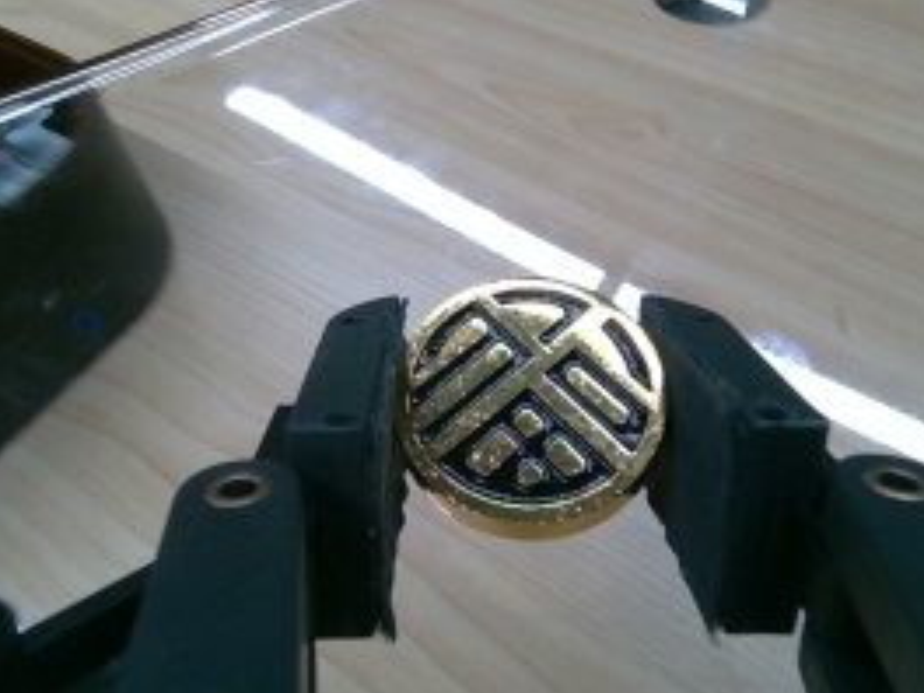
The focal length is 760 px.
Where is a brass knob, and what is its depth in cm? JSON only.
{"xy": [530, 411], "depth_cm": 8.9}
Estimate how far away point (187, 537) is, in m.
0.062
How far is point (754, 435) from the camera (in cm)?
7.0
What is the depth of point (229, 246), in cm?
26.4
